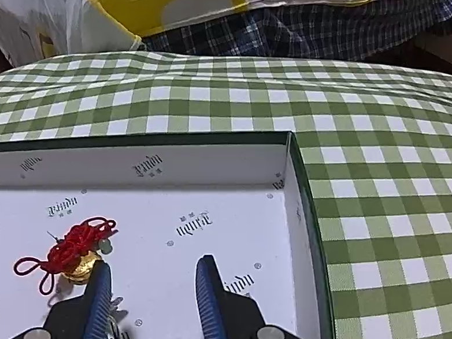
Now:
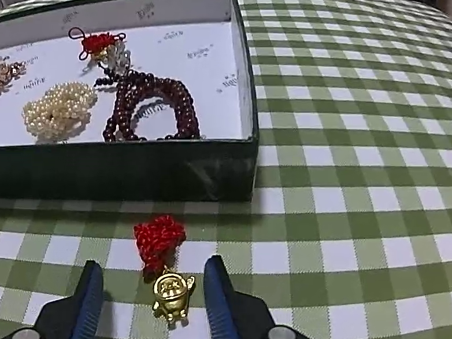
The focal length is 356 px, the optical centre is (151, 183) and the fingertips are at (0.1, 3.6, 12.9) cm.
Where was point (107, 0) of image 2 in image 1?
[85, 146]
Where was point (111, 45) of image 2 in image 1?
[90, 252]
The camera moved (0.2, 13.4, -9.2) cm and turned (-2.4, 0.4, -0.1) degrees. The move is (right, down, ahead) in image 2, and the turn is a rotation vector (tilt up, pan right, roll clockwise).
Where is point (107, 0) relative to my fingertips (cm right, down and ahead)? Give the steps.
Match in image 1: (85, 146)
Lens distortion: too large to triangulate
Depth ≈ 28.8 cm
Right of the camera ≈ -3.9 cm
Down from the camera ≈ -16.5 cm
From the fingertips = (right, down, depth) - fingertips = (-3.9, -16.5, 28.8) - (0.1, 3.6, 12.9) = (-4.0, -20.1, 15.9) cm
Is that point where the fingertips would close? no
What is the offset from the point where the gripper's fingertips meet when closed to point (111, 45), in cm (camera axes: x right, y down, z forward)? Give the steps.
Match in image 1: (90, 252)
Lens distortion: small
Corrected for the turn = (90, 252) rotated by (2.4, -0.4, 0.1) degrees = (88, 237)
Shift in y = 237 - 45 = 192 px
Pixels from centre = 237 - 183 = 54 px
Depth = (focal length × move down - pixels from centre × move ahead) / shift = (356 × 13.4 - 54 × (-9.2)) / 192 = (4770.4 - (-496.8)) / 192 = 5267.2 / 192 = 27.4 cm
Right of the camera ≈ -3.3 cm
Down from the camera ≈ -11.3 cm
From the fingertips = (right, down, depth) - fingertips = (-3.3, -11.3, 27.4) - (0.1, 3.6, 12.9) = (-3.4, -14.9, 14.5) cm
Is that point where the fingertips would close? no
